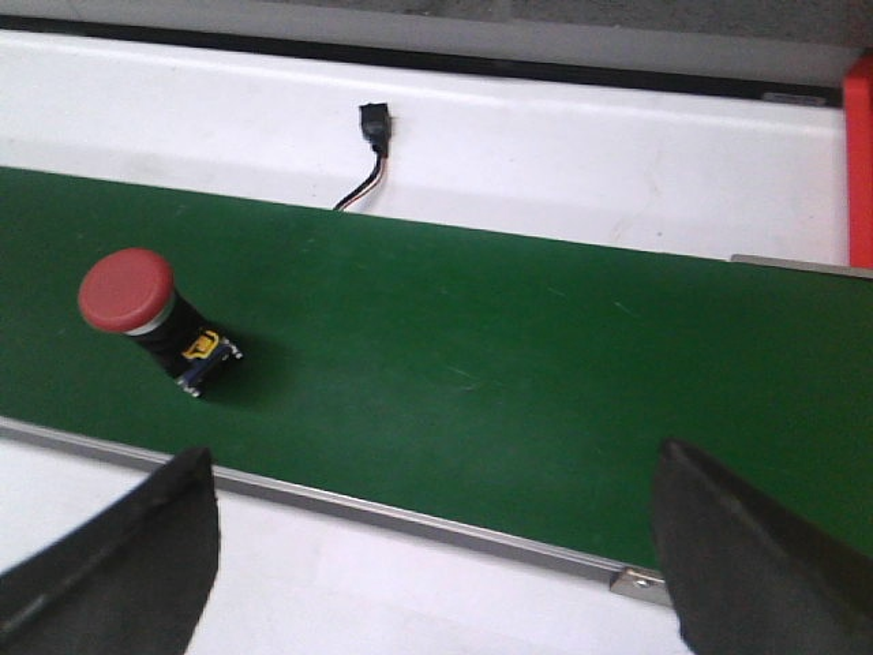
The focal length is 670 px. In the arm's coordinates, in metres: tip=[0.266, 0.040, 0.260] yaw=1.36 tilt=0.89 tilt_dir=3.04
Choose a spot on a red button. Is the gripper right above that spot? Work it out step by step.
Red button: at (126, 292)
Spot straight below the gripper: (514, 630)
Offset right in the image: about -0.134 m
Offset up in the image: about 0.107 m
Image right, in the arm's axes = (cos(yaw), sin(yaw)) = (cos(1.36), sin(1.36)) = (0.209, 0.978)
Image up, in the arm's axes = (-sin(yaw), cos(yaw)) = (-0.978, 0.209)
Move = offset right * image right + offset up * image up = -0.134 * (0.209, 0.978) + 0.107 * (-0.978, 0.209) = (-0.133, -0.109) m
Goal = tip + move = (0.266, 0.040) + (-0.133, -0.109) = (0.133, -0.069) m
Distance to move = sqrt((-0.133)^2 + (-0.109)^2) = 0.172 m
Lined up (within 0.02 m)? 0.172 >= 0.02, so no
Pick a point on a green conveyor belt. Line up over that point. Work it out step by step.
Green conveyor belt: at (480, 378)
Spot straight below the gripper: (514, 630)
Offset right in the image: about -0.006 m
Offset up in the image: about 0.099 m
Image right, in the arm's axes = (cos(yaw), sin(yaw)) = (cos(1.36), sin(1.36)) = (0.209, 0.978)
Image up, in the arm's axes = (-sin(yaw), cos(yaw)) = (-0.978, 0.209)
Move = offset right * image right + offset up * image up = -0.006 * (0.209, 0.978) + 0.099 * (-0.978, 0.209) = (-0.098, 0.015) m
Goal = tip + move = (0.266, 0.040) + (-0.098, 0.015) = (0.168, 0.055) m
Distance to move = sqrt((-0.098)^2 + 0.015^2) = 0.099 m
Lined up before moving (within 0.02 m)? 0.099 >= 0.02, so no
